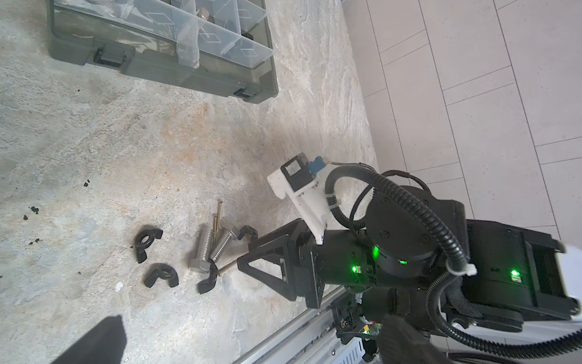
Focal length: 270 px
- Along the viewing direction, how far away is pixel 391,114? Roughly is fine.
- approx. 33 in
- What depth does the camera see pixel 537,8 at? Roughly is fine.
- approx. 26 in
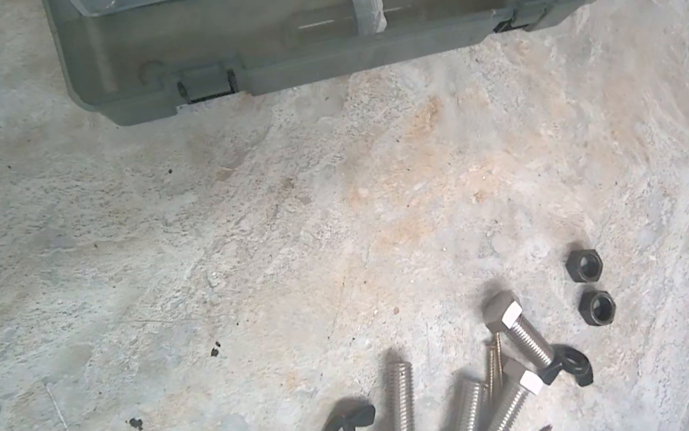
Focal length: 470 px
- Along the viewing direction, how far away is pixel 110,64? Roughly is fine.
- approx. 11 in
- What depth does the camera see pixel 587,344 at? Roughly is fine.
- approx. 12 in
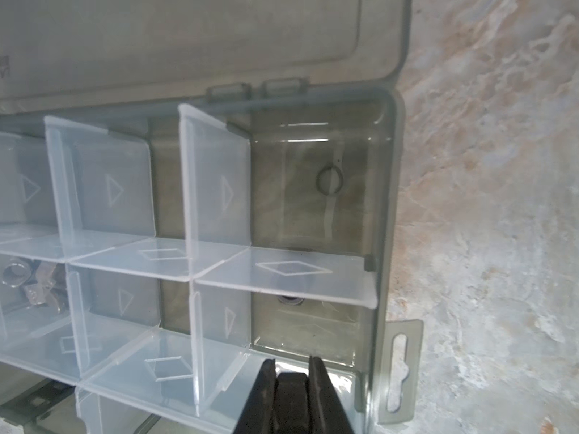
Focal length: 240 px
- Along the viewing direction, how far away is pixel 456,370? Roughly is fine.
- approx. 5 in
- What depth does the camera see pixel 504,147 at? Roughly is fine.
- approx. 4 in
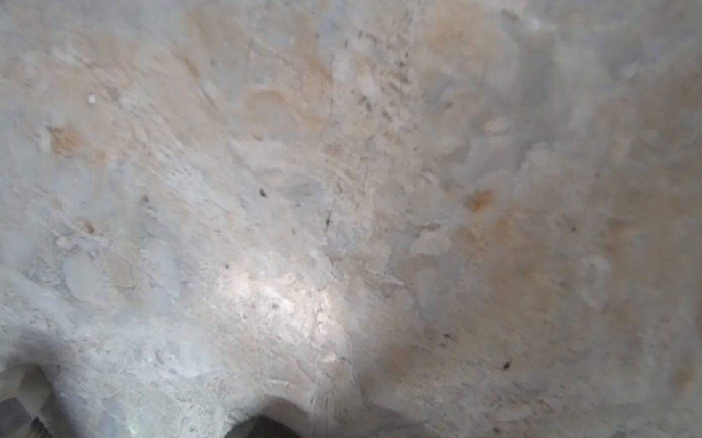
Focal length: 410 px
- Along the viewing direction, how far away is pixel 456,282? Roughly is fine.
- approx. 3 in
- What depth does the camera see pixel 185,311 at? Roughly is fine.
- approx. 4 in
